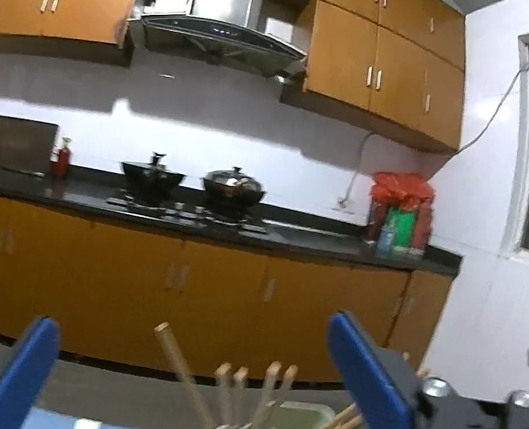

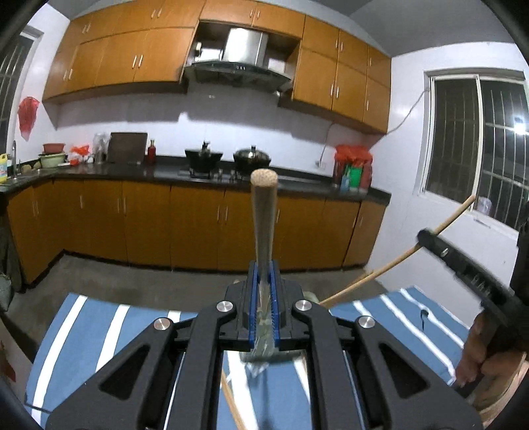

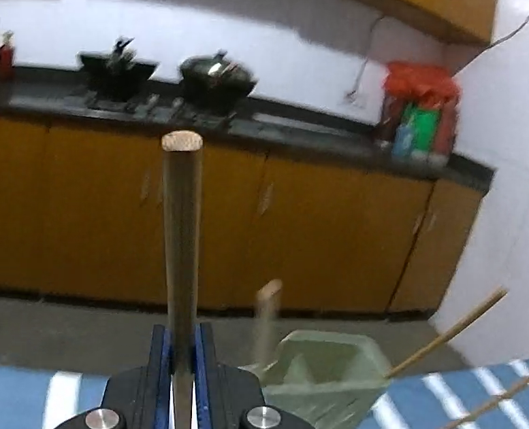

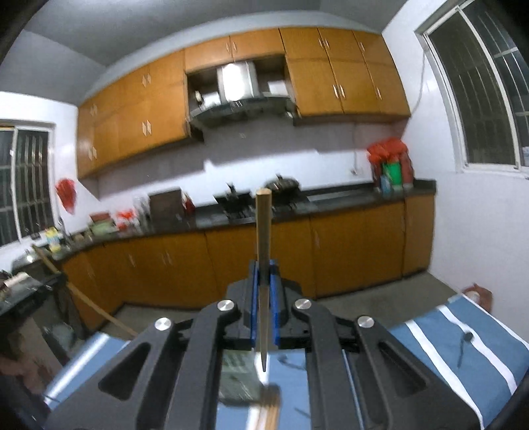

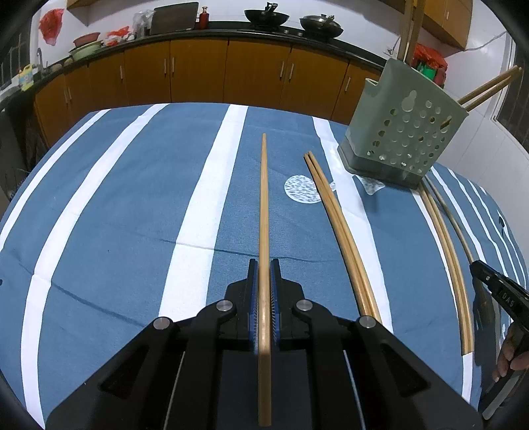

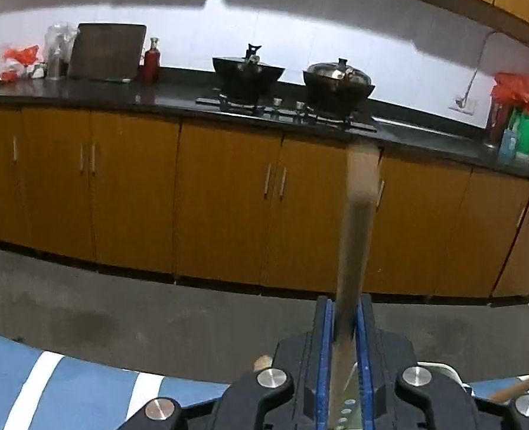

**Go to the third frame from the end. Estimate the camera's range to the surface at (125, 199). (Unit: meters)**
2.06 m.

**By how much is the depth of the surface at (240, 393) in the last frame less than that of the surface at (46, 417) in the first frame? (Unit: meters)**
0.28 m.

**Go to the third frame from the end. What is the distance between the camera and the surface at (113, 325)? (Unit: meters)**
1.32 m.

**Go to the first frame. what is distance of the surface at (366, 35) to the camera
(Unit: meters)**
1.77 m.

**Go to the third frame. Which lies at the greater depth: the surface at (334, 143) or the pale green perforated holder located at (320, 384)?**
The surface at (334, 143).

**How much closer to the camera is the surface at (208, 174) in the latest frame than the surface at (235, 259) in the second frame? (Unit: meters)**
0.22 m.

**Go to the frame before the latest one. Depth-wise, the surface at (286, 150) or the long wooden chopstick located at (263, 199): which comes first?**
The long wooden chopstick located at (263, 199).

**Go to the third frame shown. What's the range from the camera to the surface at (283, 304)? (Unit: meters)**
1.80 m.

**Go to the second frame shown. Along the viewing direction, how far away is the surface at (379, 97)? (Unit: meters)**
1.64 m.

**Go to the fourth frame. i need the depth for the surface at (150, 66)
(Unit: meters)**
1.40 m.

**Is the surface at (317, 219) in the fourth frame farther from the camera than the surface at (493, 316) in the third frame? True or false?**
False.

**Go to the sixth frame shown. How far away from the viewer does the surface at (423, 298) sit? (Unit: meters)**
1.68 m.

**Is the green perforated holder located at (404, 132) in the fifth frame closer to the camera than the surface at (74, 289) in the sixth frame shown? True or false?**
True.

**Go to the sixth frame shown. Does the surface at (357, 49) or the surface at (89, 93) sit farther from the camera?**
The surface at (357, 49).

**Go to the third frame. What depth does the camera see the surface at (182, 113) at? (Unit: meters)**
1.51 m.

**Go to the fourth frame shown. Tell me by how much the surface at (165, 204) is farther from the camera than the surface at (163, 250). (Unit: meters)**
0.48 m.

